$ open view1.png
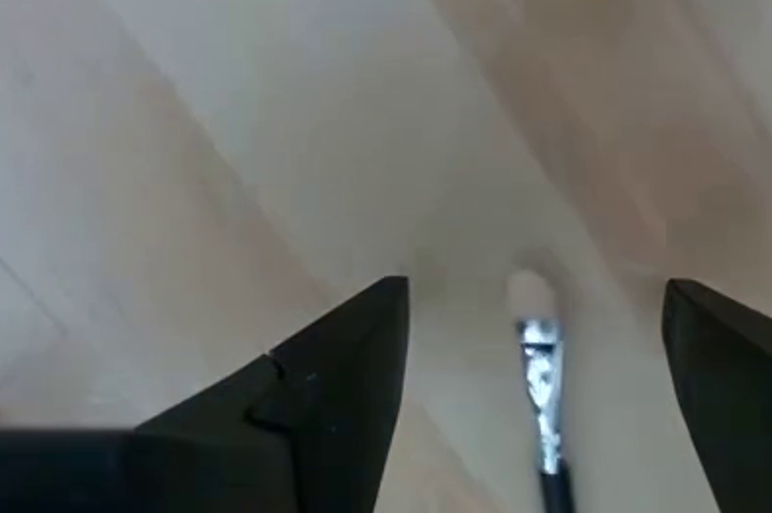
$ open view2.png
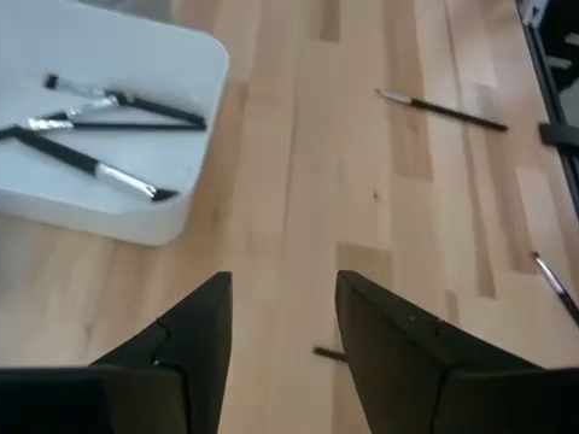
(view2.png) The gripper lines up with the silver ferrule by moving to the left.
